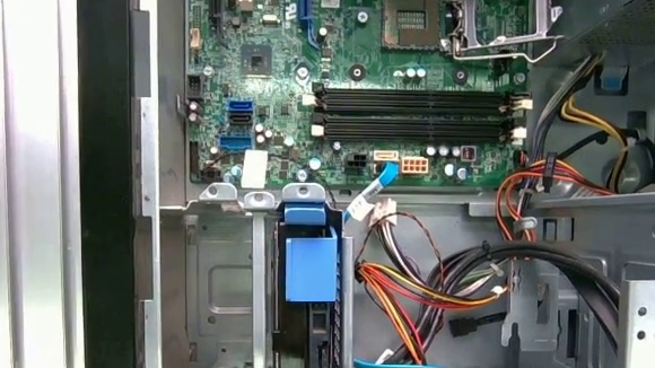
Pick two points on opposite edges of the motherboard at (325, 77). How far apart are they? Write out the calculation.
True span ≈ 24.2 cm
Opposite edges: (188, 77), (526, 77)
Span in the image = 526 - 188 = 338 px
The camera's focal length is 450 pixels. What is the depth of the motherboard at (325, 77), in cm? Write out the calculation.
Depth = focal length · true span / span in the image = 450 · 24.2 / 338 = 32.2 cm
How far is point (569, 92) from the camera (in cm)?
30.8
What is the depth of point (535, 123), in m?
0.330
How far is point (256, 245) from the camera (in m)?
0.185
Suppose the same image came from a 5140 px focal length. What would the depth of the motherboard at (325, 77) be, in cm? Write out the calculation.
Depth = focal length · true span / span in the image = 5140 · 24.2 / 338 = 368.0 cm
